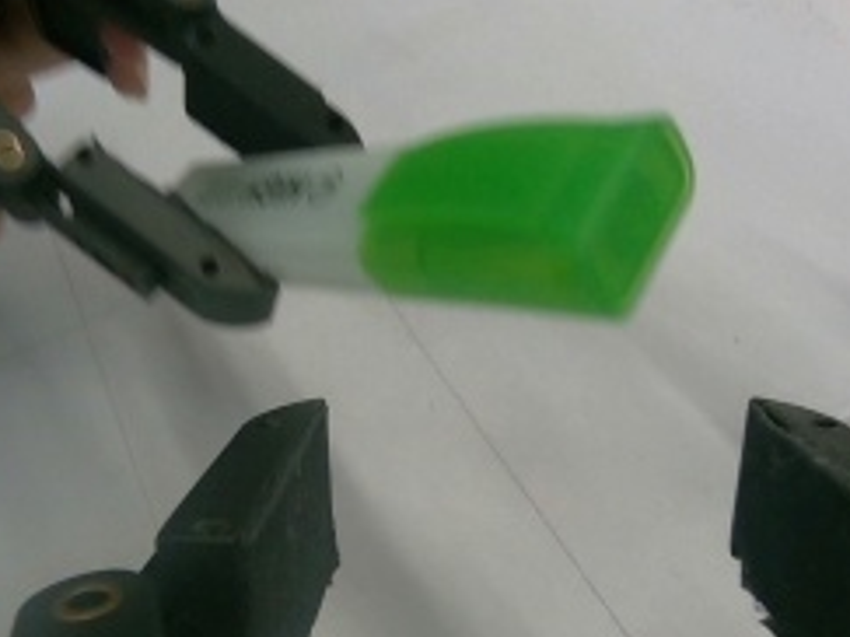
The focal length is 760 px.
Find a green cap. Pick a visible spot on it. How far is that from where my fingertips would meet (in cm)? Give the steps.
Where the fingertips would meet: at (527, 456), depth: about 11.2 cm
Green cap: at (522, 211), depth: about 9.4 cm
Ahead = object depth - fingertip depth = 9.4 - 11.2 = -1.8 cm
Right of the fingertips: about -0.2 cm
Down from the fingertips: about -3.1 cm
Distance = sqrt(ahead^2 + right^2 + down^2) = sqrt((-1.8)^2 + (-0.2)^2 + (-3.1)^2) = 3.6 cm
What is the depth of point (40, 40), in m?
0.173
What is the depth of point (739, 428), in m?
0.210
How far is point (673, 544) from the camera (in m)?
0.193
